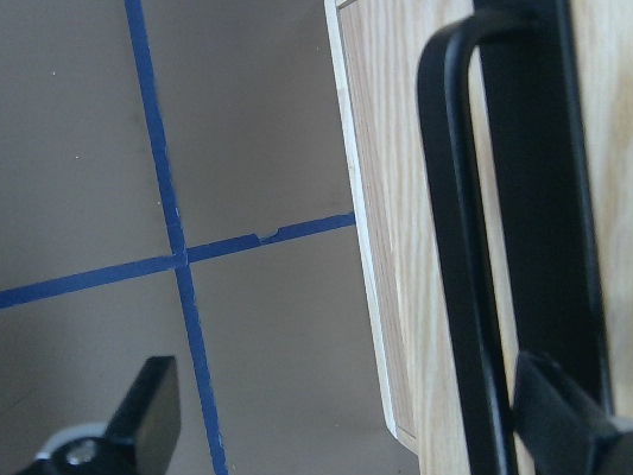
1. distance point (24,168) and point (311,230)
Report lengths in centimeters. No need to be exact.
My estimate is 19 centimeters.
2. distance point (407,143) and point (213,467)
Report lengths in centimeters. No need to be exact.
My estimate is 29 centimeters.
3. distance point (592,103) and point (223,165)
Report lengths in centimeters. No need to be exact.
My estimate is 26 centimeters.
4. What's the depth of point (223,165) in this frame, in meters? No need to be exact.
Estimated at 0.36 meters.
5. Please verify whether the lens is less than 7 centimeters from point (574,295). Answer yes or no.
No
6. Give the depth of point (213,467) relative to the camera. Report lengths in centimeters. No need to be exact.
Its depth is about 38 centimeters.
